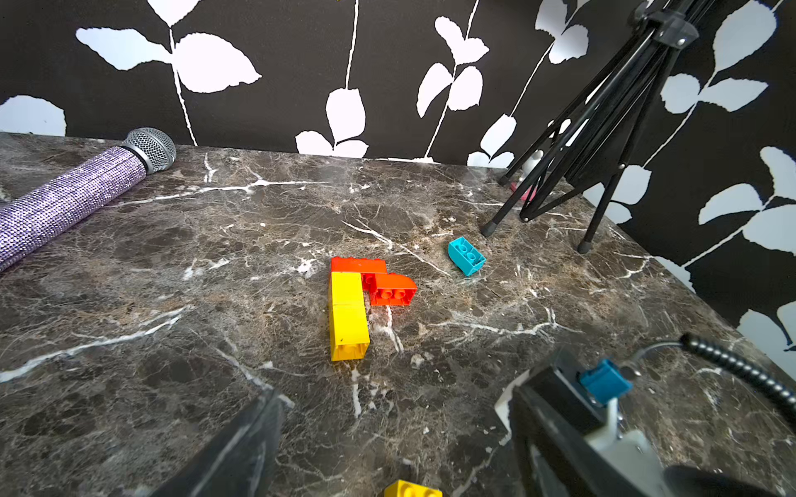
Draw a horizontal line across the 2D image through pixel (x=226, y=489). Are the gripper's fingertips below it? No.
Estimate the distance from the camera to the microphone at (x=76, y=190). The microphone at (x=76, y=190) lies at roughly 27.4 centimeters from the camera.
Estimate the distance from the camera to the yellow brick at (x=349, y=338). The yellow brick at (x=349, y=338) lies at roughly 25.2 centimeters from the camera.
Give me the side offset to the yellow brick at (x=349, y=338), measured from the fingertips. The side offset from the fingertips to the yellow brick at (x=349, y=338) works out to 3.7 centimeters left.
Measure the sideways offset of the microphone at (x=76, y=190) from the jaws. Taken left-right from the claw, the microphone at (x=76, y=190) is located 31.0 centimeters left.
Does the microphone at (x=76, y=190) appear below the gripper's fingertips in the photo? No.
